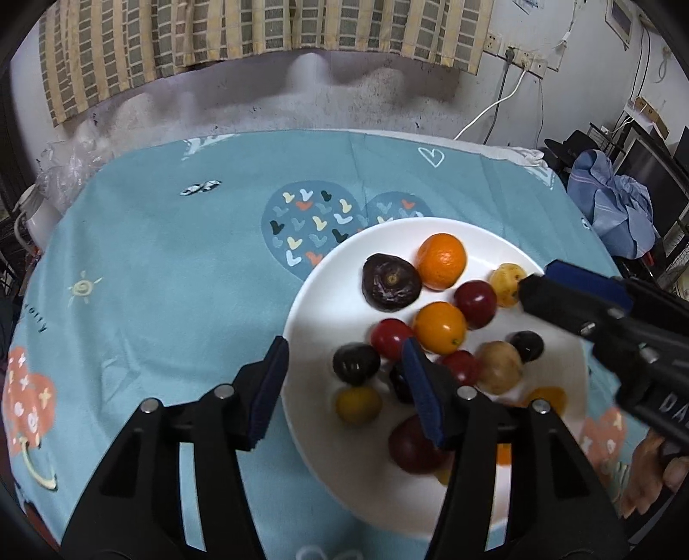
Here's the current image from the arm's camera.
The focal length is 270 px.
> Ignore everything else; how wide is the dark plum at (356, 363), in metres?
0.029
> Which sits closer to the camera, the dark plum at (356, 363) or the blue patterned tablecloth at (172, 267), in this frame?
dark plum
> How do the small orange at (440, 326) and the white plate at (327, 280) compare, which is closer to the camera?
small orange
